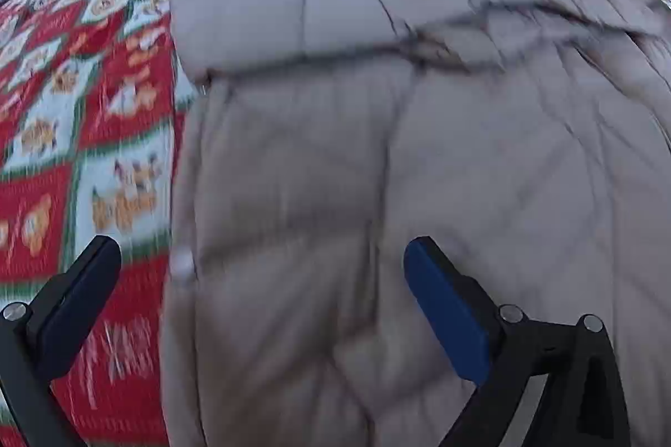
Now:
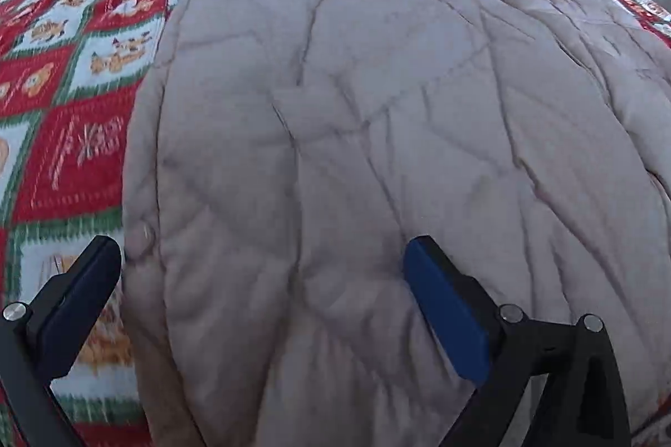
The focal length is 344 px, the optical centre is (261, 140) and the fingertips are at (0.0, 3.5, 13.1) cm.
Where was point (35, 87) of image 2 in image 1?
[36, 237]
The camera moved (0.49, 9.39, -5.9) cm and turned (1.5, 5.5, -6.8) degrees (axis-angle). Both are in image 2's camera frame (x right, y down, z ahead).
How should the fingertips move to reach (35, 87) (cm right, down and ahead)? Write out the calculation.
In image 1: (36, 237)
Lens distortion: too large to triangulate
Depth ≈ 22.9 cm
Right of the camera ≈ -18.0 cm
Down from the camera ≈ -4.2 cm
Offset = (right, down, depth) - fingertips = (-18.0, -4.2, 22.9) - (0.0, 3.5, 13.1) = (-18.0, -7.7, 9.8) cm
Between the fingers? no
